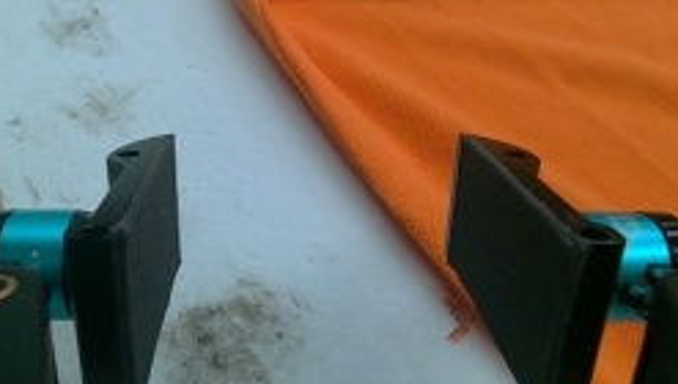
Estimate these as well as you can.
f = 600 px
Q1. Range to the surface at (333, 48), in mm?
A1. About 189 millimetres.

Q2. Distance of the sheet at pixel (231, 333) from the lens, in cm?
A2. About 12.7 centimetres.

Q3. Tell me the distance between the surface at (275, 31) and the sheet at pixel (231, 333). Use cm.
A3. About 9.8 centimetres.

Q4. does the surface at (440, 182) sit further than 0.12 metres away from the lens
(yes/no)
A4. Yes.

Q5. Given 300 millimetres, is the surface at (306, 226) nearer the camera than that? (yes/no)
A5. Yes.

